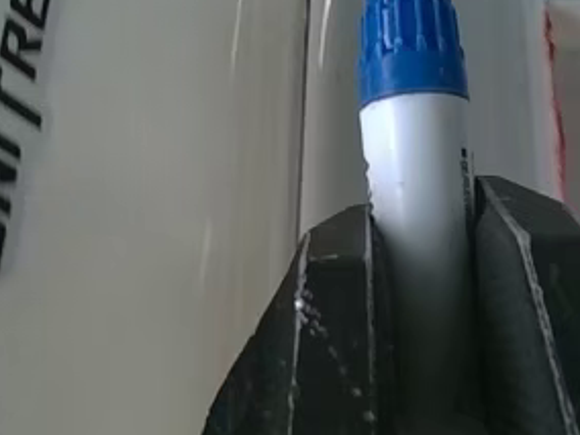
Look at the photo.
* **depth reading for the spot at (x=19, y=62):** 0.112 metres
* **the blue-capped marker near (x=411, y=80) camera distance:** 0.093 metres
* **distance from the spot at (x=311, y=254) to the blue-capped marker near (x=411, y=80):** 0.026 metres
* **the spot at (x=19, y=62) ↔ the spot at (x=268, y=344) distance:** 0.064 metres
* **the spot at (x=268, y=344) observed depth:** 0.069 metres
* **the spot at (x=370, y=231) distance from viewpoint:** 0.087 metres
* **the spot at (x=13, y=174) camera depth:** 0.108 metres
